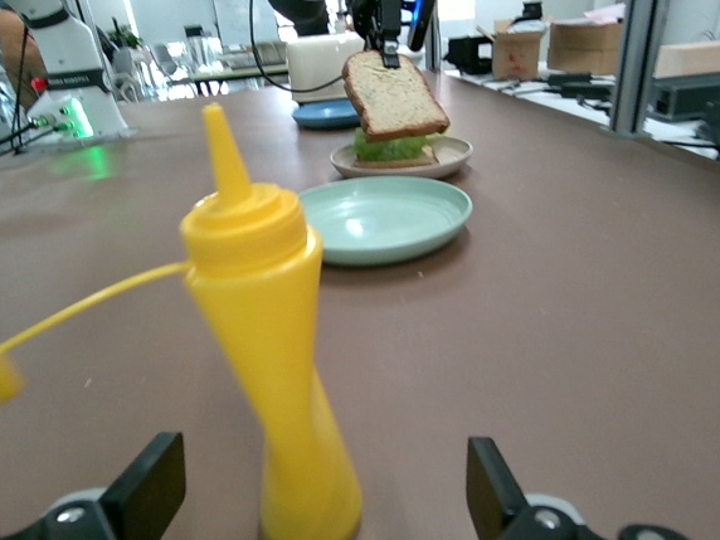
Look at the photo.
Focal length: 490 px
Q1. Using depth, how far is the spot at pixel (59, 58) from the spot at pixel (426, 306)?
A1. roughly 42.5 inches

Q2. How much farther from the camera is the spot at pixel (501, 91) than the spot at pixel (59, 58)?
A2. That's about 8.8 inches.

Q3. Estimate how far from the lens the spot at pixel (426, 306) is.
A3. Depth: 14.4 inches.

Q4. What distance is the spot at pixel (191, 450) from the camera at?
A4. Its depth is about 10.3 inches.

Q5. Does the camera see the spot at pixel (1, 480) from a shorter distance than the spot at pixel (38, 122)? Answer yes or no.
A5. yes

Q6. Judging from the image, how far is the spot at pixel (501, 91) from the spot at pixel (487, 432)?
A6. roughly 46.7 inches

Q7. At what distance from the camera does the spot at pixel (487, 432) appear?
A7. 10.0 inches or so.

